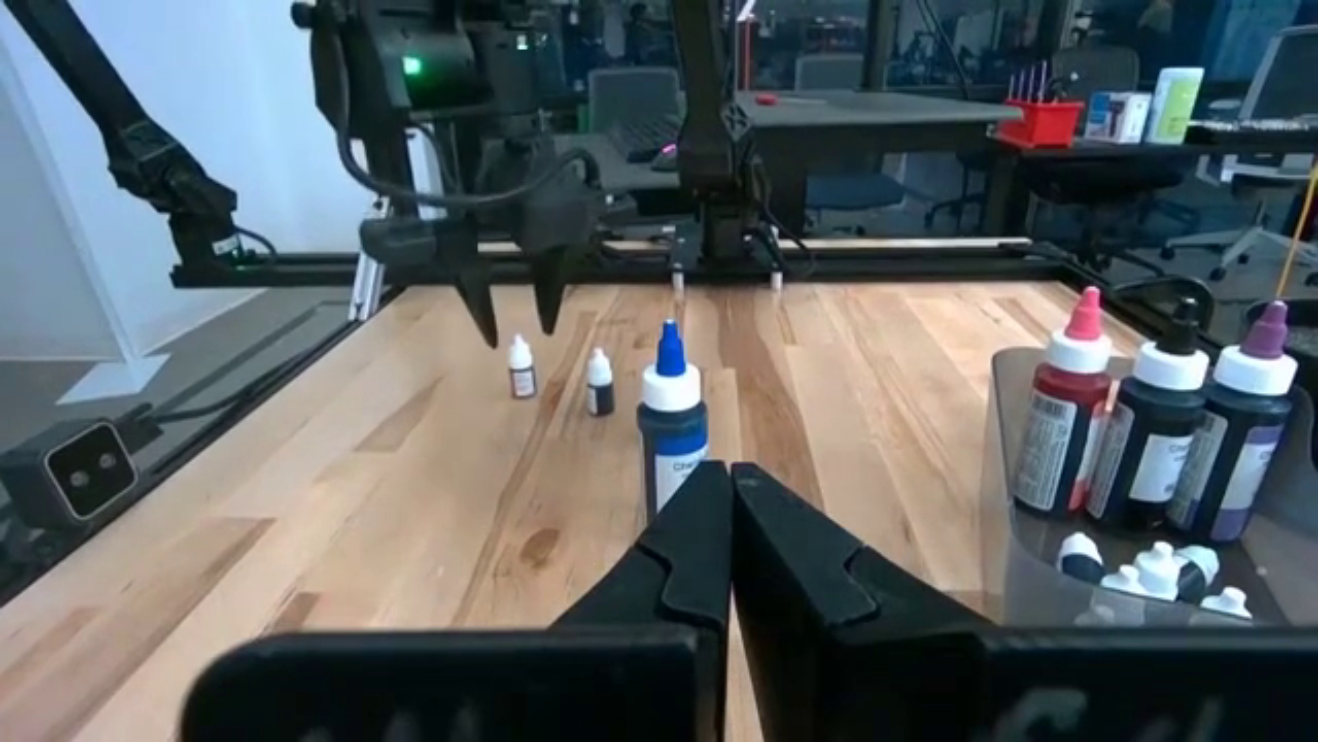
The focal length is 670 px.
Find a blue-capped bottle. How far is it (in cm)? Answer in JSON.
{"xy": [670, 413], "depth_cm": 31.1}
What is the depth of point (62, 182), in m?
2.39
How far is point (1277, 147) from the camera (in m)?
2.03
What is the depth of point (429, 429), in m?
0.47
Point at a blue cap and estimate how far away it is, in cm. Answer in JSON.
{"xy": [670, 363], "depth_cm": 31.0}
